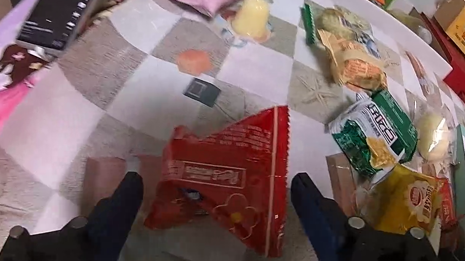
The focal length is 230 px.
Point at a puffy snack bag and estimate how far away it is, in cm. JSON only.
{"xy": [230, 174], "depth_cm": 9.8}
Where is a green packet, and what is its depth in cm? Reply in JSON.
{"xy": [373, 131], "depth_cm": 15.9}
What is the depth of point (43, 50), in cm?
16.5
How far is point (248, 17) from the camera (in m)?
0.21
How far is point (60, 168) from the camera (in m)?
0.12
